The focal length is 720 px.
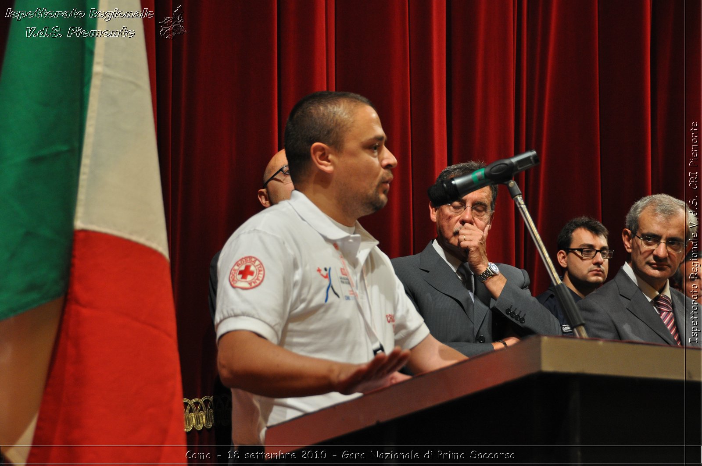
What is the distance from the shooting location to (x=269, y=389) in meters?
1.27

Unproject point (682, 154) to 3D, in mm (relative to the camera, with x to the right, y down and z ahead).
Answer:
(1772, -422, 3826)

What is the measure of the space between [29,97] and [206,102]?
3.87ft

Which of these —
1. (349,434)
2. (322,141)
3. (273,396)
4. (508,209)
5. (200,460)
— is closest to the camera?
(349,434)

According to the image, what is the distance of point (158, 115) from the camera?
2.47 metres

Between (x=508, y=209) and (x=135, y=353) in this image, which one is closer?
(x=135, y=353)

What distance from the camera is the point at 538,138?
11.6 ft

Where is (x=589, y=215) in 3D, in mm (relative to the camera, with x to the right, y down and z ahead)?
(1217, -89, 3652)

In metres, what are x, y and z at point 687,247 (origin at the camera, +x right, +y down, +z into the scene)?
(1.37, 0.06, 2.92)

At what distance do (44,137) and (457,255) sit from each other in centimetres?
176

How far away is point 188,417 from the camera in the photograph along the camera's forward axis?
2416 millimetres

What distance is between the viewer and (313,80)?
2760 mm

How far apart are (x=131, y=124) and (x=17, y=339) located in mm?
467

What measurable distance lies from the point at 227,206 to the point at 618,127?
2263 mm

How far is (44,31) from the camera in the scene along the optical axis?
1.39 m

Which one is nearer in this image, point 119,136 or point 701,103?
point 119,136

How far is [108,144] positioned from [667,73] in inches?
133

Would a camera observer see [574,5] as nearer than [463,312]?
No

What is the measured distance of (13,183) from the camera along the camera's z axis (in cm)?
135

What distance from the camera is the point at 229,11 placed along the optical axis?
2615 millimetres

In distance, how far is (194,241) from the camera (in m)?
2.50

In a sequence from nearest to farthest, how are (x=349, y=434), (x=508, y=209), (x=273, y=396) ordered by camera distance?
(x=349, y=434) < (x=273, y=396) < (x=508, y=209)

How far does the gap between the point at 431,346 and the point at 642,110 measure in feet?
8.23
